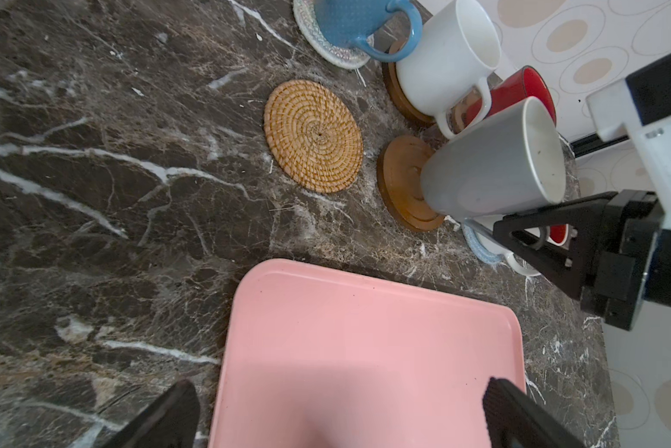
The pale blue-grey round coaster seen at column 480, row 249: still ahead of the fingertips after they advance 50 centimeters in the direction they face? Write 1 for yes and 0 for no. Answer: 0
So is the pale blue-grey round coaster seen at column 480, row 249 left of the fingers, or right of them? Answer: I'm going with right.
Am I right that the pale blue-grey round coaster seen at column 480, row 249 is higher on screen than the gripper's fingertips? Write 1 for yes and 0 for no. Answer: 1.
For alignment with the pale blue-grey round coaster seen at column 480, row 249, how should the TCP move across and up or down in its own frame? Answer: Move the gripper 19.2 centimeters to the right and 10.6 centimeters down.
